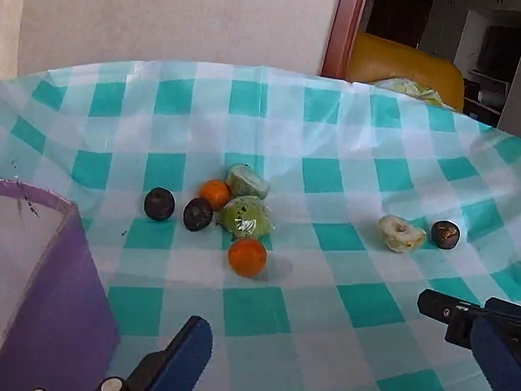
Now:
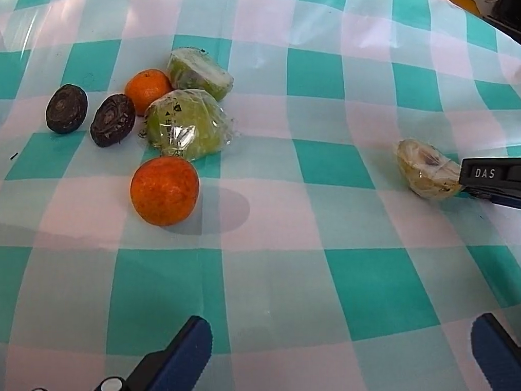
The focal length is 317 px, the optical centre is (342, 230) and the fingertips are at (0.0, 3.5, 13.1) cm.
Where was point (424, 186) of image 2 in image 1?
[395, 245]
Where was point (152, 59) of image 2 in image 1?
[212, 170]
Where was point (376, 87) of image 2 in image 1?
[364, 179]
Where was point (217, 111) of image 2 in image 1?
[266, 210]
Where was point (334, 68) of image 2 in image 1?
[334, 169]
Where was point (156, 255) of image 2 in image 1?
[246, 290]
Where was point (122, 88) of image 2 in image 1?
[197, 191]
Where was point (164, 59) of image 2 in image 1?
[222, 171]
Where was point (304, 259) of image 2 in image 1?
[326, 291]
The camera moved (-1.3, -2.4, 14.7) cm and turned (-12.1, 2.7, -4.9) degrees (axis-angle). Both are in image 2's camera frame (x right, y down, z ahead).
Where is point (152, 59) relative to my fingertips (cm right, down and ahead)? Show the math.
In image 1: (212, 170)
Lens distortion: too large to triangulate
Depth by eye: about 21.7 cm
Right of the camera: about -17.2 cm
Down from the camera: about -15.4 cm
Offset = (right, down, depth) - fingertips = (-17.2, -15.4, 21.7) - (0.0, 3.5, 13.1) = (-17.2, -18.9, 8.6) cm
Is that point where the fingertips would close? no
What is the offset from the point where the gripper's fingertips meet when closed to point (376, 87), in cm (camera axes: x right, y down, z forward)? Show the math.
In image 1: (364, 179)
Lens distortion: too large to triangulate
Depth by eye: about 30.2 cm
Right of the camera: about 3.4 cm
Down from the camera: about -14.7 cm
Offset = (right, down, depth) - fingertips = (3.4, -14.7, 30.2) - (0.0, 3.5, 13.1) = (3.4, -18.2, 17.1) cm
Is that point where the fingertips would close? no
